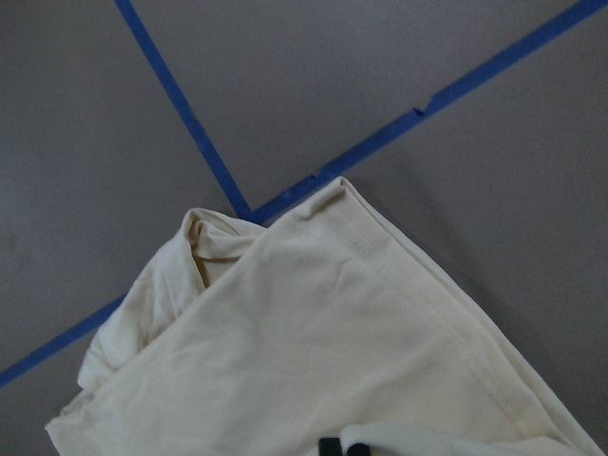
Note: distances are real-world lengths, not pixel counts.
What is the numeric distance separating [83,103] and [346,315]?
0.24 metres

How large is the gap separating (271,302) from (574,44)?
0.754ft

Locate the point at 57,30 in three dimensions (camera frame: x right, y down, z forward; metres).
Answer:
(-0.184, -0.146, 0.325)

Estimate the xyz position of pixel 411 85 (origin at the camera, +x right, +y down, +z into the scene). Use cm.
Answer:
(6.4, -8.4, 26.3)

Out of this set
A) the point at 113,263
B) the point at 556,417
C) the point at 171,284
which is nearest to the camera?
the point at 556,417

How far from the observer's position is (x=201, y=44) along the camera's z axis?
0.971 feet

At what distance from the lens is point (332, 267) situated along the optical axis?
26.8cm

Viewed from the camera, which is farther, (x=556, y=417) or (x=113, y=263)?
(x=113, y=263)

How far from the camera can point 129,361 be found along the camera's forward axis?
0.964 feet

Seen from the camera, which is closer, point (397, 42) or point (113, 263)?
point (397, 42)

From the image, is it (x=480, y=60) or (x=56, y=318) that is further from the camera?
(x=56, y=318)

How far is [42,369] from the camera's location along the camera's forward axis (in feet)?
1.08

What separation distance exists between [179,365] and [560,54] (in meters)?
0.30

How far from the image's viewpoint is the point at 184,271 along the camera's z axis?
0.28m

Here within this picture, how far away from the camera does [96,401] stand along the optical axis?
0.30 m

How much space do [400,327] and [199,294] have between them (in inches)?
5.15

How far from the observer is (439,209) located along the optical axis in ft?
0.85

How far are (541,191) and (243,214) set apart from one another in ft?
0.59

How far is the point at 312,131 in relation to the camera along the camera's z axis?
27.8 centimetres

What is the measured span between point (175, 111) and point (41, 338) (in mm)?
198

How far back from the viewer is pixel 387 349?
0.26 m

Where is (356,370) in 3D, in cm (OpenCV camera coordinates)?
(3.1, 8.8, 26.8)

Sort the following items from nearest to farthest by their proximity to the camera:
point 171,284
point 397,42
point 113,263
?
point 397,42
point 171,284
point 113,263
